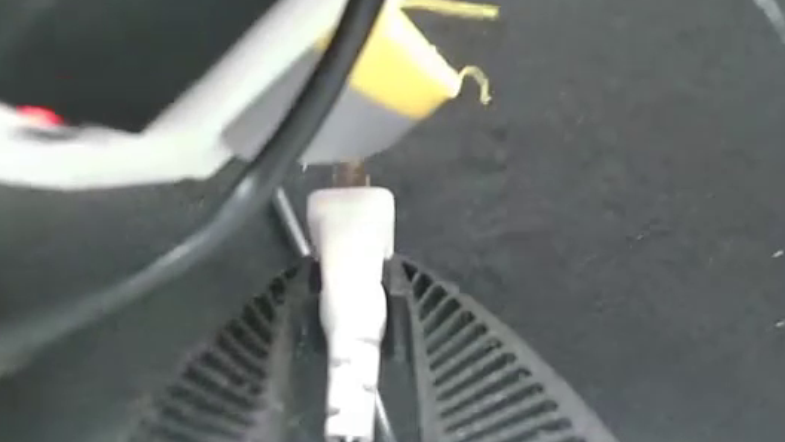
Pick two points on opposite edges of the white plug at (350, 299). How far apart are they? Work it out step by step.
Physical size ≈ 4.0 cm
Opposite edges: (350, 188), (350, 441)
Apparent size = 441 − 188 = 253 px
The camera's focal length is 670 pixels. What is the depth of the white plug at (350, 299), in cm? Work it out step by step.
Depth = focal length × physical size ÷ apparent size = 670 × 4.0 ÷ 253 = 10.6 cm
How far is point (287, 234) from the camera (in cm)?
18.3
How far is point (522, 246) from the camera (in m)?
0.202
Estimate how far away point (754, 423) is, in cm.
20.0
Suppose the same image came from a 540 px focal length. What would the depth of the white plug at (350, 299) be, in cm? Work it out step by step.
Depth = focal length × physical size ÷ apparent size = 540 × 4.0 ÷ 253 = 8.5 cm
